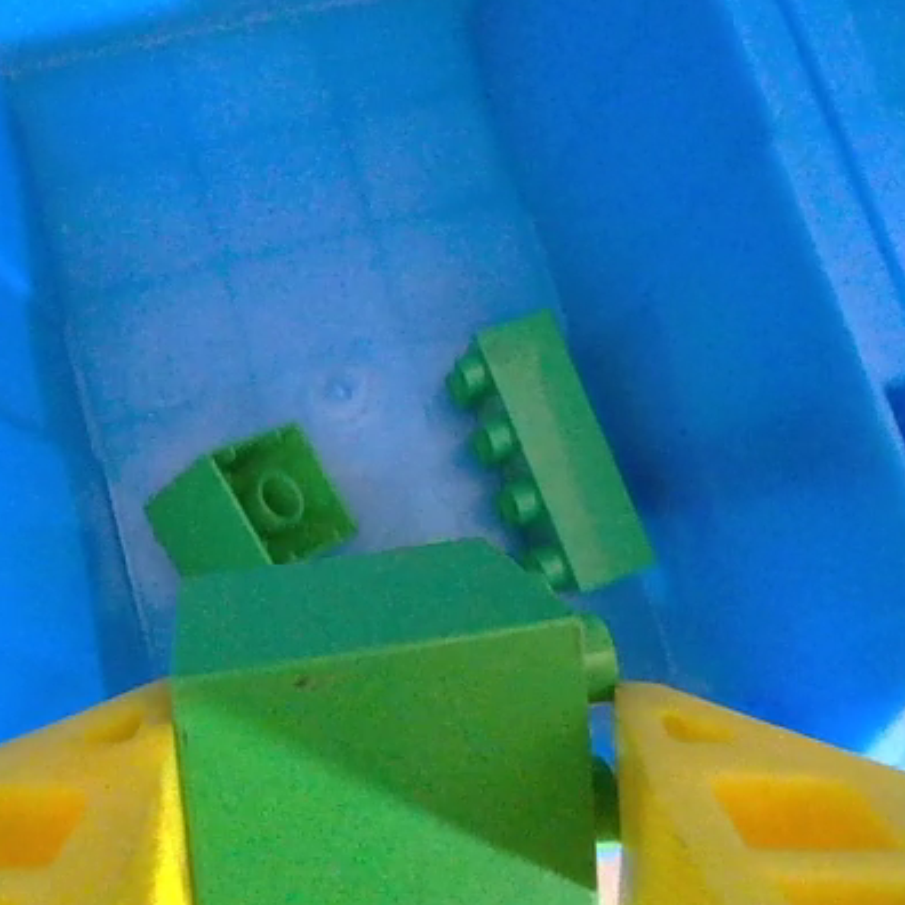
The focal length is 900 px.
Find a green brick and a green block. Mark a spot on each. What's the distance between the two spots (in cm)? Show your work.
Green brick: pixel (382, 721), depth ≈ 8.0 cm
Green block: pixel (254, 503), depth ≈ 20.3 cm
Offset across the image ≈ 3.1 cm
Depth offset = 20.3 - 8.0 = 12.3 cm
Total distance = sqrt(offset across the image^2 + depth offset^2) = sqrt(3.1^2 + 12.3^2) = 12.7 cm
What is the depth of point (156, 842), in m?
0.08
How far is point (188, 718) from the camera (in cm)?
7.8
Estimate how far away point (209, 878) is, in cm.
7.9
